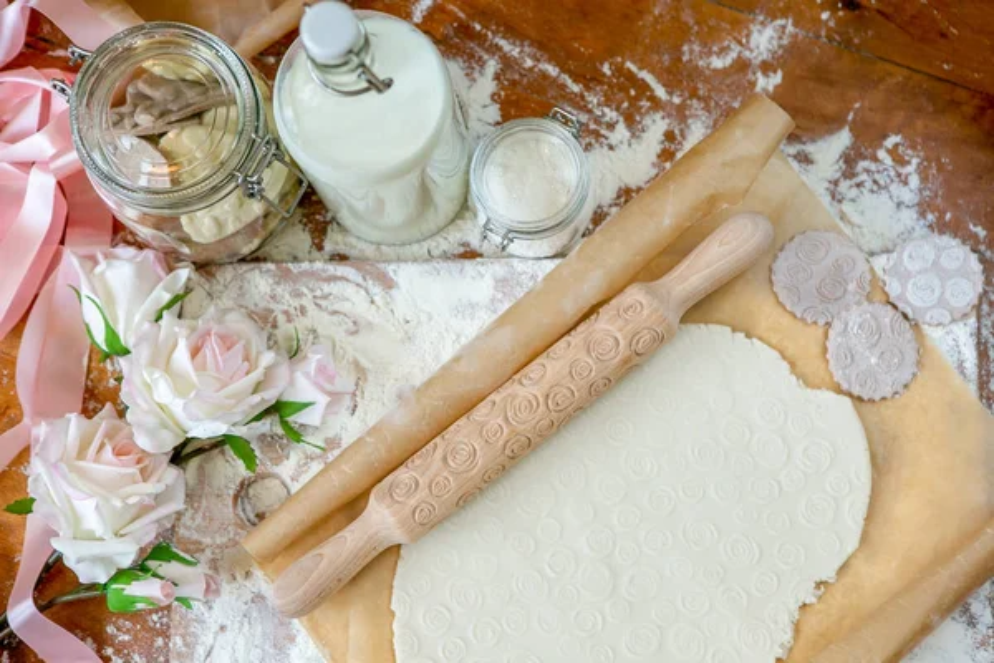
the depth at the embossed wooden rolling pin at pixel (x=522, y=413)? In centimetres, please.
100.9cm.

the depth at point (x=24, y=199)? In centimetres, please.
107.3cm.

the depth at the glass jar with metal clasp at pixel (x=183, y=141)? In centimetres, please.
99.7cm.

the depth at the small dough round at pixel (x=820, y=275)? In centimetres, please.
105.6cm.

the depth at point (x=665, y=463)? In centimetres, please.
103.2cm.

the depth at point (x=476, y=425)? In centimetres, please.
101.2cm.

